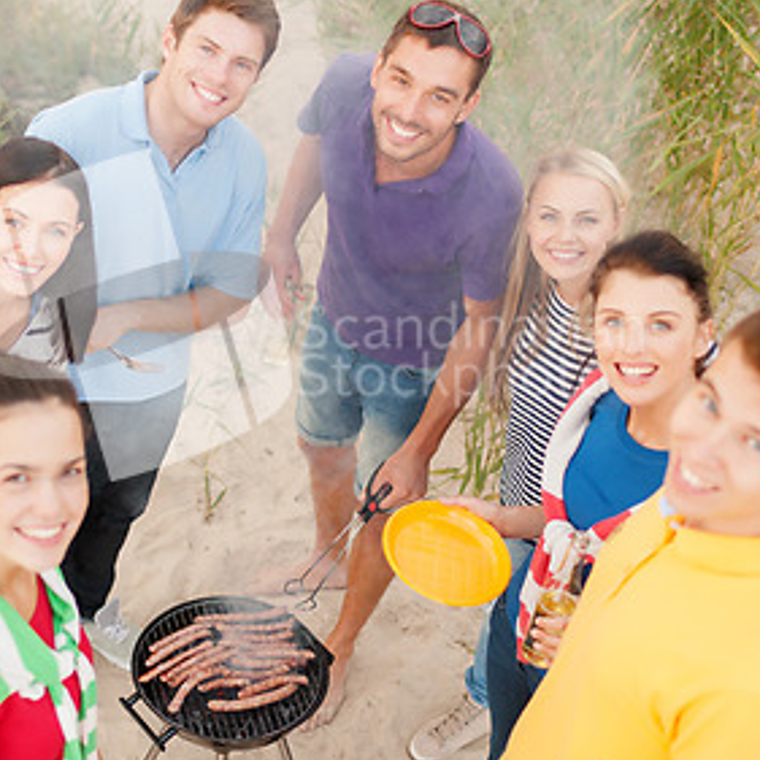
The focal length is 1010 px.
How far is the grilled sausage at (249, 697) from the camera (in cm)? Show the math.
Edges: (208, 701), (301, 683)
Actual span ≈ 21.2 cm
Apparent span = √((301 − 208)² + (701 − 683)²) = 95 px
Depth = focal length × actual span / apparent span = 1010 × 21.2 / 95 = 225.4 cm
